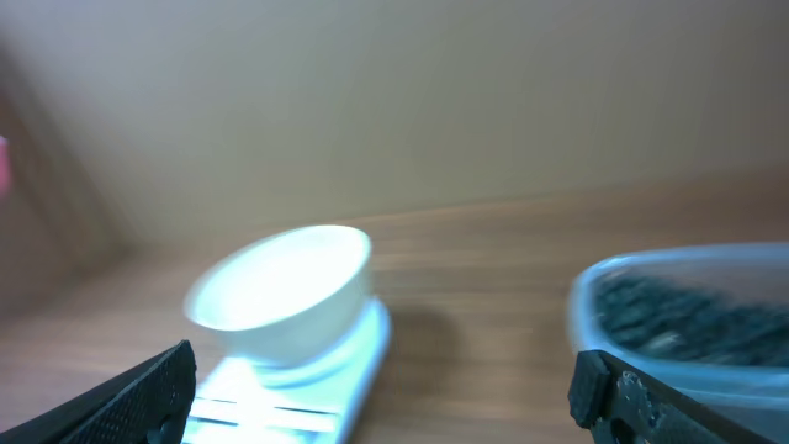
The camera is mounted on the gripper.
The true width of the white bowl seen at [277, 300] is 13.4 cm.
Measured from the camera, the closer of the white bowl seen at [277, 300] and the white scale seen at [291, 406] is the white scale.
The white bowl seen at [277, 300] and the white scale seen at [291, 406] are 13.8 cm apart.
